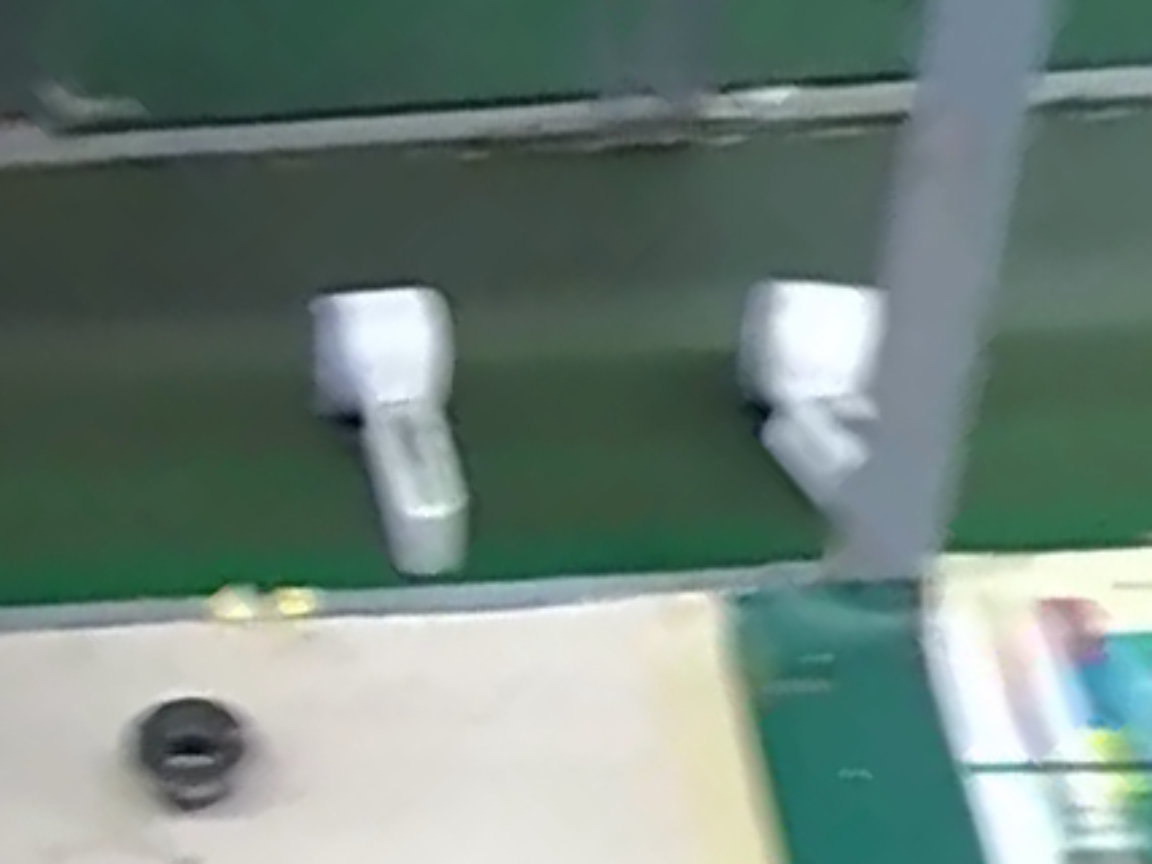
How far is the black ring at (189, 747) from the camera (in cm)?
73.1
